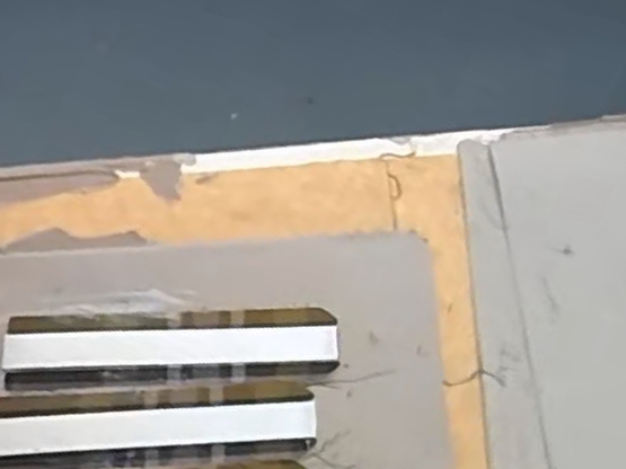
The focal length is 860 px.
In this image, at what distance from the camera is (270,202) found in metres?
0.394

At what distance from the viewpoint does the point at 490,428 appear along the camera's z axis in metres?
0.362

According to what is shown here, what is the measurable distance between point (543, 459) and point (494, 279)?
3.13 inches

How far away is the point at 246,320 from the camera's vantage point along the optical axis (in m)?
0.373

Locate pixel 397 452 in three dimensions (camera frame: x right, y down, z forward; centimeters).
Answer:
(3.5, 9.1, 35.6)

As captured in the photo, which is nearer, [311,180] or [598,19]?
[311,180]

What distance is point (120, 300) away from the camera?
37.5 cm

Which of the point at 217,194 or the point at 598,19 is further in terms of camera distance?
the point at 598,19

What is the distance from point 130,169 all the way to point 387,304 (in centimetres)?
13.4

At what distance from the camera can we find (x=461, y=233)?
392 millimetres

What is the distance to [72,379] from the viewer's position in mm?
364

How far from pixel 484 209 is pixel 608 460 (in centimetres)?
12.0

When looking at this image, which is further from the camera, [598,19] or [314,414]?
[598,19]

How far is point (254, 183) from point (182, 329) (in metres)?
0.075

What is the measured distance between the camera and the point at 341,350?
1.208ft

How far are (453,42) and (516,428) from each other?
1.632m

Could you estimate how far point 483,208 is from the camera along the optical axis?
39.2cm

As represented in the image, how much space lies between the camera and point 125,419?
1.177ft

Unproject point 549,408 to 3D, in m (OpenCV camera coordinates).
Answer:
(0.100, 0.074, 0.364)

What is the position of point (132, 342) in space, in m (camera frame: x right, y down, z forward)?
(-0.078, 0.046, 0.369)

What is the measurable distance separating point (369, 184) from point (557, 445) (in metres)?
0.141
